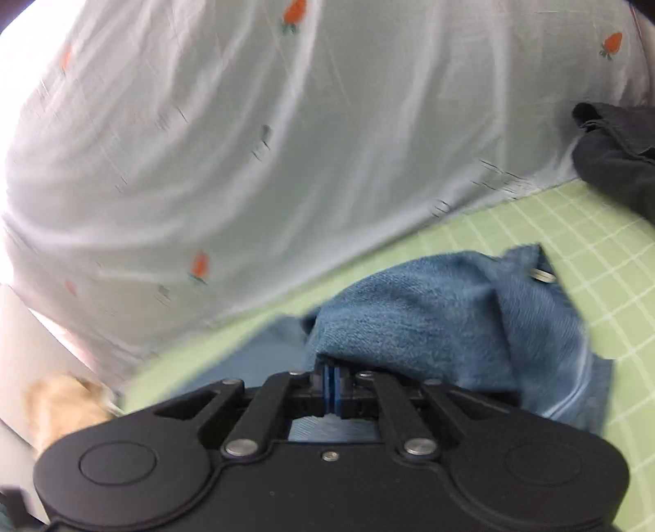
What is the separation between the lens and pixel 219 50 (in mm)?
323

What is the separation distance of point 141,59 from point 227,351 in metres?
0.557

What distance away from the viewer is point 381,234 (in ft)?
1.613

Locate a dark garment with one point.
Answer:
(614,164)

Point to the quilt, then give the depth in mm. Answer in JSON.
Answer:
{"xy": [246, 143], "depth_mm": 427}

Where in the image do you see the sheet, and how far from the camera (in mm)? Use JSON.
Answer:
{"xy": [573, 254], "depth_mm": 261}

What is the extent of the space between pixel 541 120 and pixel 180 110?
0.552 metres

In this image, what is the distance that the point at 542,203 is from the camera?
34.7 centimetres

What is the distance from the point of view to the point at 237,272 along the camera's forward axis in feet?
1.894

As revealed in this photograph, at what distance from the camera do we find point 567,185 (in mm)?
333

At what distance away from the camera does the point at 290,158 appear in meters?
0.443

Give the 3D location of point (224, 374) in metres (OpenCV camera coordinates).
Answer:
(-0.187, 0.155, 0.484)

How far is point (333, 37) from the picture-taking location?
316 millimetres

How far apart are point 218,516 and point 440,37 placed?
1.532ft

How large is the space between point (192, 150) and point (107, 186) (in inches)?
8.84

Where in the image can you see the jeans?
(430, 311)

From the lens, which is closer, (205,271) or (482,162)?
(482,162)

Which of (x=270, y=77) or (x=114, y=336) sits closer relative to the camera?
(x=270, y=77)

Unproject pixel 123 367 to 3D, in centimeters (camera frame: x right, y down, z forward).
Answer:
(-69.6, 27.6, 81.0)

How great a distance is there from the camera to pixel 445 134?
14.94 inches

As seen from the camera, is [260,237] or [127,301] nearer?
[260,237]
